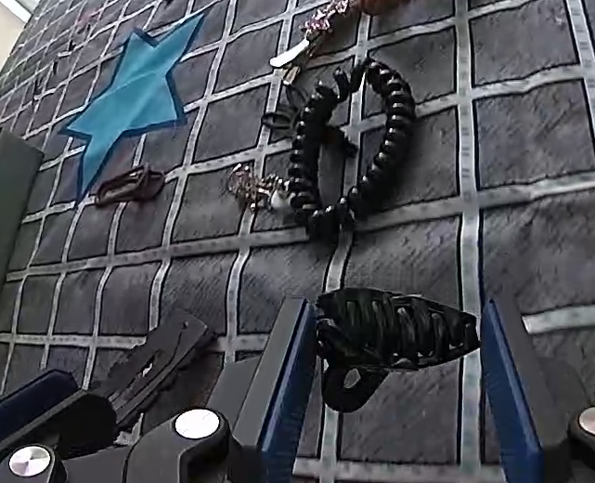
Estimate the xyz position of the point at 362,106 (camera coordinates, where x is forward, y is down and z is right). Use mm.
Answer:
(205, -50, 23)

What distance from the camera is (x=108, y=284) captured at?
0.829ft

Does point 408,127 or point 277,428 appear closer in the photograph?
point 277,428

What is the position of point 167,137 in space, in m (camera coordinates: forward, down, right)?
(0.274, -0.049, -0.065)

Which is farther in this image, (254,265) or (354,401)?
(254,265)

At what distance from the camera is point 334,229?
0.187 metres

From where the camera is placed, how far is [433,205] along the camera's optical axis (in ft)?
0.555

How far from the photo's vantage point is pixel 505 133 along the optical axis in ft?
0.537

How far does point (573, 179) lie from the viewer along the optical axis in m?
0.145

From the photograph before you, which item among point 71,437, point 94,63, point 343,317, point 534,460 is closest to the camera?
point 534,460

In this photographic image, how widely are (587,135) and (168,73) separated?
0.748 ft

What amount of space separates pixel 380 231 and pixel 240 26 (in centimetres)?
15.9

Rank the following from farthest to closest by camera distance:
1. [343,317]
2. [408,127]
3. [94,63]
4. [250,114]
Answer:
1. [94,63]
2. [250,114]
3. [408,127]
4. [343,317]

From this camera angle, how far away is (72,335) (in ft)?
0.843

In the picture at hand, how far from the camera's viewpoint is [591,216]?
138 millimetres

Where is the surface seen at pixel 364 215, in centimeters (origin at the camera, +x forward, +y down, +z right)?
(18.3, -0.8, 2.1)

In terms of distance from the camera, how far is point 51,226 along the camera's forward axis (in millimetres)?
314

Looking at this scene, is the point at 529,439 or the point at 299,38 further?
the point at 299,38

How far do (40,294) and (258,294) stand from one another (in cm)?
15.8

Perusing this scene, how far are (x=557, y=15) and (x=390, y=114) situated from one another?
0.068m

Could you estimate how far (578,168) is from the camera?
0.145 metres

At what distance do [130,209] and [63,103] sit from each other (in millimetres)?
170

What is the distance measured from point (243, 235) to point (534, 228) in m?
0.107
